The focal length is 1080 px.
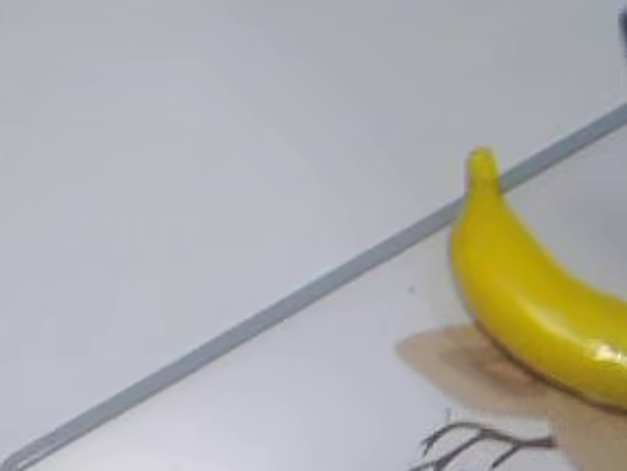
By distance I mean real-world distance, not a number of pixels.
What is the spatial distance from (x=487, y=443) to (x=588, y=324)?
0.056 metres

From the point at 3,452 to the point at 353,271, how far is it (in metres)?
0.151

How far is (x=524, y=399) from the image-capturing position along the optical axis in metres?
0.401

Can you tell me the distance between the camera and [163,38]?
1.563 feet

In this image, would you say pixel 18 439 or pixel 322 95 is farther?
pixel 322 95

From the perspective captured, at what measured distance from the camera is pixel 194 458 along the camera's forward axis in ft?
1.290

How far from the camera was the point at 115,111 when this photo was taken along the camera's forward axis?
461mm

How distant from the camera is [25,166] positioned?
1.480 ft

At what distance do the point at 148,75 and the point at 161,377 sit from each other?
14.0cm

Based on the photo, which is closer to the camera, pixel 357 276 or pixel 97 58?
pixel 357 276

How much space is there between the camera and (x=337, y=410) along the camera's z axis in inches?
15.77

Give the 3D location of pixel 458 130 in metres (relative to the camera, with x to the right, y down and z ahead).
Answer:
(0.059, -0.043, 0.454)

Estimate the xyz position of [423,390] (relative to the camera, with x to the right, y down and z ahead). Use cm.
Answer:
(4.0, 5.7, 40.3)

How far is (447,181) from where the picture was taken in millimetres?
445

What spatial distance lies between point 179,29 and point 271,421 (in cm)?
18.4

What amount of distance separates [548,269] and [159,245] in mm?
151

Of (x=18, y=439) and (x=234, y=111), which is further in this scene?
(x=234, y=111)

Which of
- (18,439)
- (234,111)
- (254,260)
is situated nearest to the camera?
(18,439)

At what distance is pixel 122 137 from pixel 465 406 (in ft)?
0.593

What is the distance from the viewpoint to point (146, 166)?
1.476 feet

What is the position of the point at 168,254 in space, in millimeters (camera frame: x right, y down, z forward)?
(-59, 7, 433)

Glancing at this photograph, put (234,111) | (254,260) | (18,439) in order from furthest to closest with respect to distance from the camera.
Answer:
(234,111)
(254,260)
(18,439)

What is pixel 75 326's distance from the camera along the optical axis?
42.1 cm
